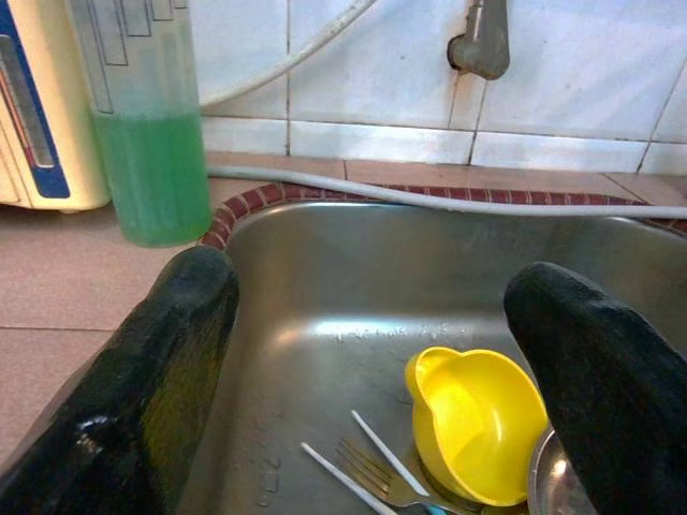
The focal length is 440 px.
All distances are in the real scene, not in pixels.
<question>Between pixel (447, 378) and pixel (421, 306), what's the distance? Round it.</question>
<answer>About 10 cm</answer>
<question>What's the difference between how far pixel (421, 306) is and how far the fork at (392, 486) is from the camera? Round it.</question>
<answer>About 12 cm</answer>
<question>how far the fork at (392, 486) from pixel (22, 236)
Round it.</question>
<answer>About 29 cm</answer>
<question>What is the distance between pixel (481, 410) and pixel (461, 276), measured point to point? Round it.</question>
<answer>About 12 cm</answer>
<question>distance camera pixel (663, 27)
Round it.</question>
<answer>About 40 cm</answer>
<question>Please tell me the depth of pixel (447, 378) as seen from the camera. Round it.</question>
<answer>About 33 cm</answer>
